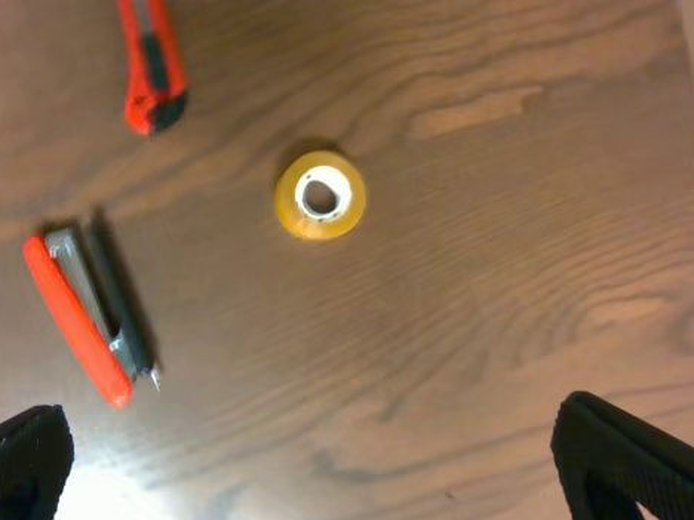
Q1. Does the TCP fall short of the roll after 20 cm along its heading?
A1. Yes

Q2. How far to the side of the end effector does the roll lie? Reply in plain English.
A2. The side-to-side move that centers the gripper on the roll is 1.3 cm right.

